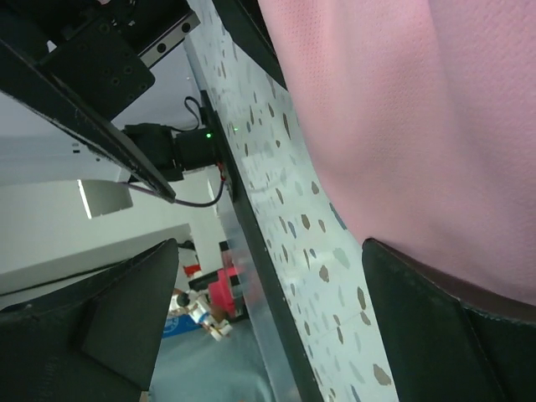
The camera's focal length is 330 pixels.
I'd like the distance from the camera to the pinched pink cloth located at column 414, row 91. Give it in inches. A rough figure will do.
4 inches
